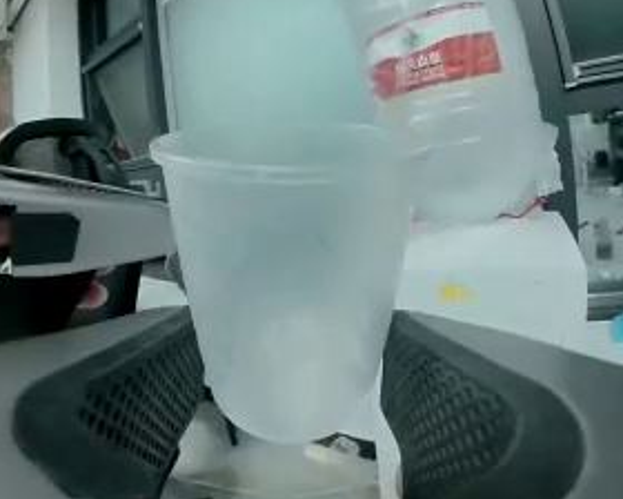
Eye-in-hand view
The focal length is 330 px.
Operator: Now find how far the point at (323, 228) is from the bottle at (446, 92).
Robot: 40.1 centimetres
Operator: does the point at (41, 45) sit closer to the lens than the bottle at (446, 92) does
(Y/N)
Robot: N
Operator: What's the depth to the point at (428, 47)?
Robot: 36.2 centimetres
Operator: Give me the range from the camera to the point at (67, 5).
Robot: 167.6 centimetres
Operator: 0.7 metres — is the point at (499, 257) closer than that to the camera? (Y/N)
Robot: Y
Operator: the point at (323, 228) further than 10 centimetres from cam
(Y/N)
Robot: N
